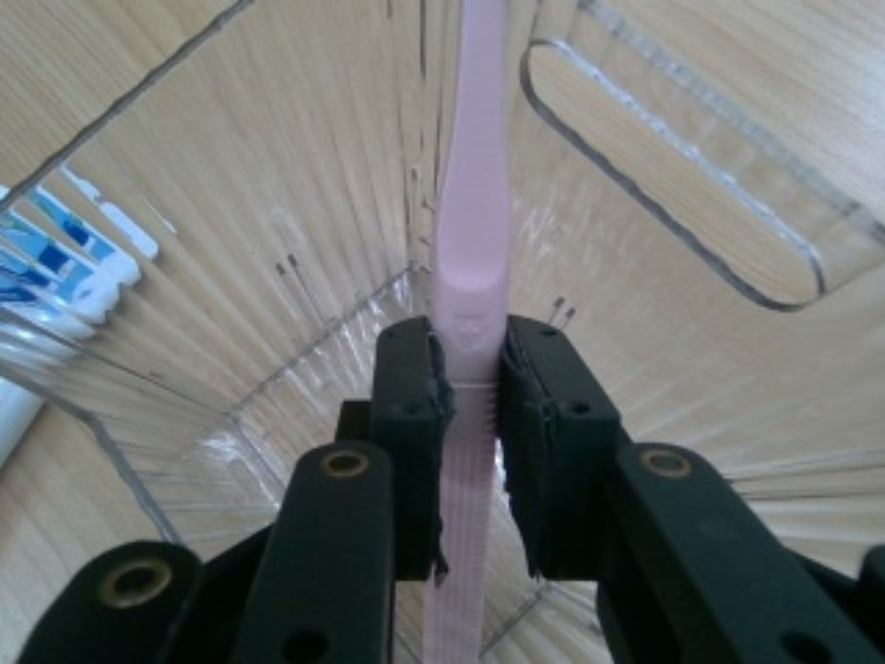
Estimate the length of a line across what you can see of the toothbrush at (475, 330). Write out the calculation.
Actual size ≈ 1.2 cm
Endpoints: (432, 329), (503, 332)
Apparent size = √((503 - 432)² + (332 - 329)²) = 71 px
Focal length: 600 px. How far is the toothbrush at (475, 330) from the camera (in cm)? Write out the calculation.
Depth = focal length · actual size / apparent size = 600 · 1.2 / 71 = 10.1 cm
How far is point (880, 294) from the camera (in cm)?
18.4
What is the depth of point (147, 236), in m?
0.101
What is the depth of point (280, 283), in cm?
14.5
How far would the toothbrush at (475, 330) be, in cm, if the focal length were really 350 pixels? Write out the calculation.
Depth = focal length · actual size / apparent size = 350 · 1.2 / 71 = 5.9 cm
